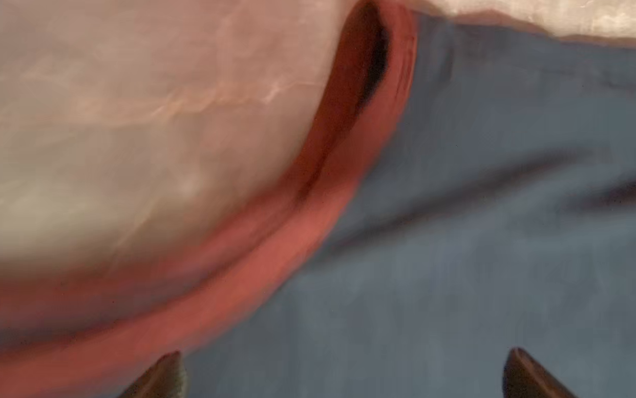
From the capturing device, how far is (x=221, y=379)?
147 millimetres

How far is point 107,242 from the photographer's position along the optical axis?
0.13 meters

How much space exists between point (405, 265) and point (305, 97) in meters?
0.08

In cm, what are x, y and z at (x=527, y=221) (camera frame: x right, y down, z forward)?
(11.0, 1.1, 17.3)

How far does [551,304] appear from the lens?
18.2cm

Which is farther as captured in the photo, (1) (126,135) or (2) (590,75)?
(2) (590,75)

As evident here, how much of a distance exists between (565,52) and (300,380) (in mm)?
201

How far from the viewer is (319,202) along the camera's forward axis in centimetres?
14.7

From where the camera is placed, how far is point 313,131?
14.4 cm

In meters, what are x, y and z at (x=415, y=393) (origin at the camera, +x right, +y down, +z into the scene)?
(0.047, 0.086, 0.167)

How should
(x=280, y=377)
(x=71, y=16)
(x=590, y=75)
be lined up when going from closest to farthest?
(x=71, y=16), (x=280, y=377), (x=590, y=75)

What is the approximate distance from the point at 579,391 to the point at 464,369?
0.270 feet

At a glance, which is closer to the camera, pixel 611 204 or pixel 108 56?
pixel 108 56

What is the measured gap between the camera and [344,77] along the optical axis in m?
0.14

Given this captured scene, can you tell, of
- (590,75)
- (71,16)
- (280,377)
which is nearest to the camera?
(71,16)

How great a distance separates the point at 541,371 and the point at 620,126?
173 millimetres

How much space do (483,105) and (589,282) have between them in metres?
0.12

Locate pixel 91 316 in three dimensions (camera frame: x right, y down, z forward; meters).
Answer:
(-0.081, 0.039, 0.134)

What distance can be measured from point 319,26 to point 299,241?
0.278 feet

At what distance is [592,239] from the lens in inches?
7.24

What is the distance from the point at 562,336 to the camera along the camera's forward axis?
7.31 inches

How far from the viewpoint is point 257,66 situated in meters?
0.14

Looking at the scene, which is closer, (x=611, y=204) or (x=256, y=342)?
(x=256, y=342)
